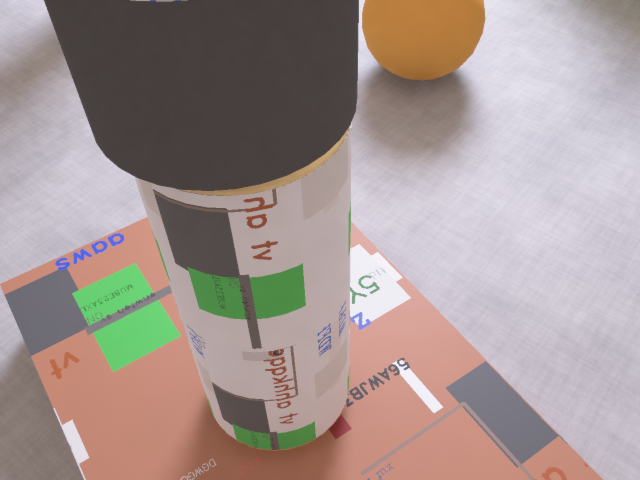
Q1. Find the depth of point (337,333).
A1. 0.196 meters

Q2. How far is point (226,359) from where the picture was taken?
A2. 0.186 meters

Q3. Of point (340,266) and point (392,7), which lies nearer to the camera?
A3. point (340,266)

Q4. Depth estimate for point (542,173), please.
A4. 0.371 meters

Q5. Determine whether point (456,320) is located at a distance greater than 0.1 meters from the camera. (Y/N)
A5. Y

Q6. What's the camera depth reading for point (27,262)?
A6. 0.338 meters

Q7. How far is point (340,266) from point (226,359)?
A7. 0.043 meters

